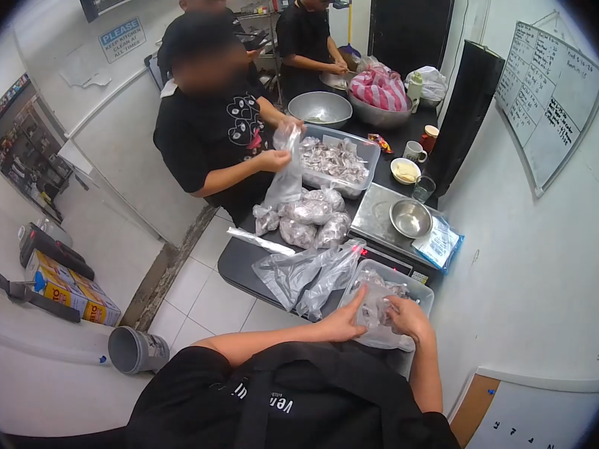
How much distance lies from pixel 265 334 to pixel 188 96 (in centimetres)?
62.3

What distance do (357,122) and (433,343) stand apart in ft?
3.612

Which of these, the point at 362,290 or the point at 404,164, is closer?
the point at 362,290

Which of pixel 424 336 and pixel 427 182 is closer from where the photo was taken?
pixel 424 336

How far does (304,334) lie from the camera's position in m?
0.379

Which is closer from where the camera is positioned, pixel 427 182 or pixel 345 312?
pixel 345 312

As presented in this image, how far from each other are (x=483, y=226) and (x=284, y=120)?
0.747 m

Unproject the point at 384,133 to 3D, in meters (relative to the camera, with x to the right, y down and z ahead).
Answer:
(0.479, -0.513, 1.155)

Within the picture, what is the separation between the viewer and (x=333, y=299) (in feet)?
2.303

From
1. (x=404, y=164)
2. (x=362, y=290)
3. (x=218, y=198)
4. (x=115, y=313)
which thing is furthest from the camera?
(x=115, y=313)

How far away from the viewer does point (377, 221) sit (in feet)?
2.452

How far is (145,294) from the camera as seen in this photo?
1355 millimetres

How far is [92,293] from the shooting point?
1.111m

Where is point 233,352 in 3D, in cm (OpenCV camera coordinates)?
(-11.0, 21.5, 33.2)

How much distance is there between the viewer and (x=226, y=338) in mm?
372

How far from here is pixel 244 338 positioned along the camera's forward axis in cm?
37.0

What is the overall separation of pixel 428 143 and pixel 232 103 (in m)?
0.952

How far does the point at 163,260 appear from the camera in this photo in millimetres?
1483

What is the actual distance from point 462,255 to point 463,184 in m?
0.315

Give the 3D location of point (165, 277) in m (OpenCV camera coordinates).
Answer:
(-0.995, 0.390, 1.470)

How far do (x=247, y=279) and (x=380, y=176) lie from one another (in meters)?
0.726

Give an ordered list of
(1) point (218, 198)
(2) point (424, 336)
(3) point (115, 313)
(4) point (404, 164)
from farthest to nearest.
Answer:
(3) point (115, 313), (4) point (404, 164), (1) point (218, 198), (2) point (424, 336)

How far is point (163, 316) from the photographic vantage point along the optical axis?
1416 mm
